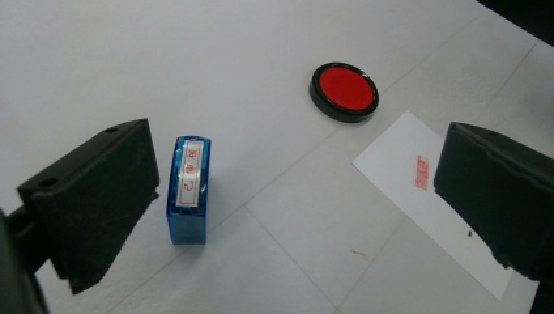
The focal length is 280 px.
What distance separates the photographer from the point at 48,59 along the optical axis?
0.750 ft

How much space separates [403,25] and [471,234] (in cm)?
28.8

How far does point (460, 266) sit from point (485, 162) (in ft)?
0.63

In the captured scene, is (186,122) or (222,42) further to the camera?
(222,42)

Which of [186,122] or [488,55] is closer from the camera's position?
[186,122]

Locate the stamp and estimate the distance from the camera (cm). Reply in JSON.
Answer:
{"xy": [190, 190], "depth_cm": 14.1}

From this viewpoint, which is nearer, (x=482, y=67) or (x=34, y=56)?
(x=34, y=56)

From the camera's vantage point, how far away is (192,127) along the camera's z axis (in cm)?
22.7

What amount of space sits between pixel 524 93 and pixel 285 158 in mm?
355

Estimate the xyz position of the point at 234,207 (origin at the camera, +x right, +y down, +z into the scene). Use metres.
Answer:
(-0.030, 0.035, 0.201)

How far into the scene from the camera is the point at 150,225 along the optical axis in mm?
181

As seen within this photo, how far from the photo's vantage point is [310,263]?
192 millimetres

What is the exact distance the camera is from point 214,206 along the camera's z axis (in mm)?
198

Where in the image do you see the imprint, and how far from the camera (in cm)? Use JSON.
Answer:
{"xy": [421, 172], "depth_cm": 25.8}

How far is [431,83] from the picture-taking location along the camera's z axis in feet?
1.09

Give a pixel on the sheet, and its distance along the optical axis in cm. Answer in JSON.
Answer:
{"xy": [423, 209], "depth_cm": 23.7}

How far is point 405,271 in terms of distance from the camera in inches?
8.07

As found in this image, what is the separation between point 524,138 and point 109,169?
40.9 centimetres

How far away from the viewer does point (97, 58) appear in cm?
24.0

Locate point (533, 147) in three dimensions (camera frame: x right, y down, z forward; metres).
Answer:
(0.287, -0.011, 0.314)
